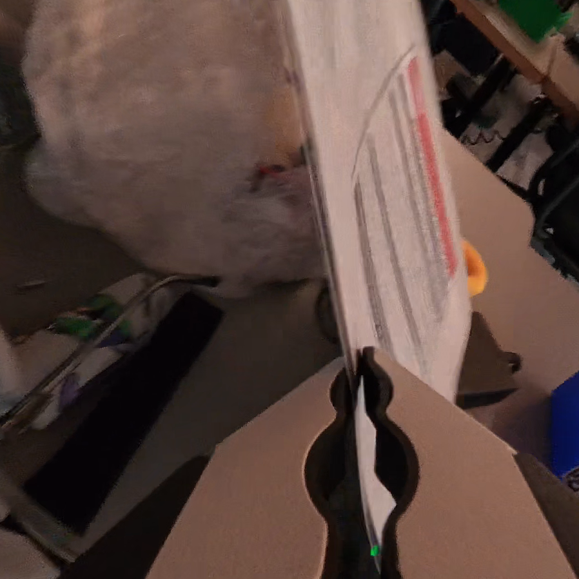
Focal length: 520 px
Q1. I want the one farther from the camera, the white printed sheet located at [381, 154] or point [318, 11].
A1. the white printed sheet located at [381, 154]

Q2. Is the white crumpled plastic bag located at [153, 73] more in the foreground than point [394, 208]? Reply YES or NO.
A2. NO

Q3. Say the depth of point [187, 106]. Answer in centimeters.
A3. 24.5cm

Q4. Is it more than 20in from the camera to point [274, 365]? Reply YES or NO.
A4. NO

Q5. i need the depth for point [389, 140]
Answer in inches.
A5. 6.8in

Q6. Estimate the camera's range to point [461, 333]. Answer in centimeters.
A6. 23.8cm

